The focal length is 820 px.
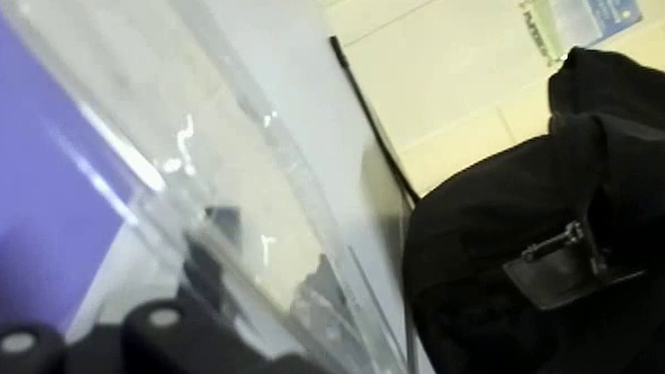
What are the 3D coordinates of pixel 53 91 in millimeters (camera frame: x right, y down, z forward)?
(-79, -27, 230)

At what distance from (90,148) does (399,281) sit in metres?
0.417

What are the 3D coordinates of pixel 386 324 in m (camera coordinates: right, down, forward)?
(0.034, 0.086, 0.522)

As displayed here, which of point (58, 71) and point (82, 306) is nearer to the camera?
point (82, 306)

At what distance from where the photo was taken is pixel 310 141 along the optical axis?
0.557 metres

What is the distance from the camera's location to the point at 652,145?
0.565m

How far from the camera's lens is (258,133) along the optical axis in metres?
0.412

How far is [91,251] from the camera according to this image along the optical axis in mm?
215

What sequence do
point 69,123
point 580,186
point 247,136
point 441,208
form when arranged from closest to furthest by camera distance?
point 69,123 < point 247,136 < point 580,186 < point 441,208

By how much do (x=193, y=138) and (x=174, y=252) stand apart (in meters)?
0.075

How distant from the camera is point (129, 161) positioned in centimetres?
25.2

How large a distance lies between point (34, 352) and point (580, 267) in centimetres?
51.0

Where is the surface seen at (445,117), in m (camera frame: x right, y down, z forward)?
(0.673, -0.424, 4.944)

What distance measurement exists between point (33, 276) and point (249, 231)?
0.152 metres

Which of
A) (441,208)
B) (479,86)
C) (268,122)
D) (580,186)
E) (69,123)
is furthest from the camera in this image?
(479,86)

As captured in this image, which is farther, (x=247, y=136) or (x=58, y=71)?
(x=247, y=136)

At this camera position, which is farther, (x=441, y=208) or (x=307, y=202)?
(x=441, y=208)

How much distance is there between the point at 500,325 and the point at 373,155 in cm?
27.1

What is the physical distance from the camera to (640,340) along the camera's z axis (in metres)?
0.550

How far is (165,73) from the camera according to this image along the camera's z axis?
0.321 metres

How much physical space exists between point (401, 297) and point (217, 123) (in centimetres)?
29.1

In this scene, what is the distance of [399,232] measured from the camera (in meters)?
0.738

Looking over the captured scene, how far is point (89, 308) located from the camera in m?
0.202
